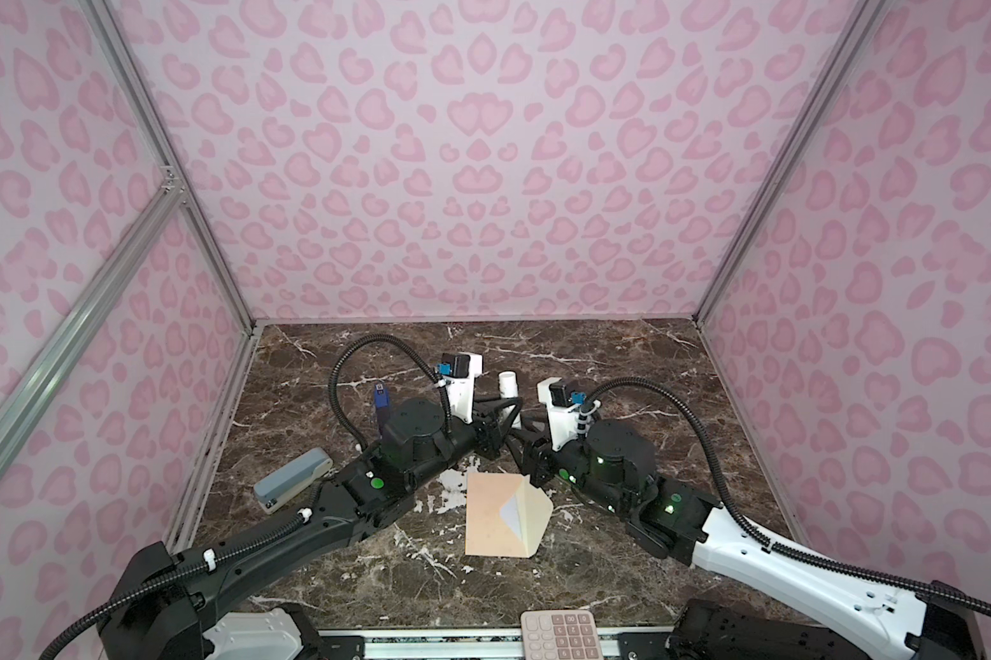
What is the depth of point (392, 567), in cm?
84.9
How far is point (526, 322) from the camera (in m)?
1.222
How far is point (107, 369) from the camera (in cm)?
79.4
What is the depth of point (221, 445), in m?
1.027
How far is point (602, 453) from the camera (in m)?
0.531
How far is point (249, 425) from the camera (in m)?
1.040
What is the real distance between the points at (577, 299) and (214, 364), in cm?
91.2
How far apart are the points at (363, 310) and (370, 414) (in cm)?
32.5
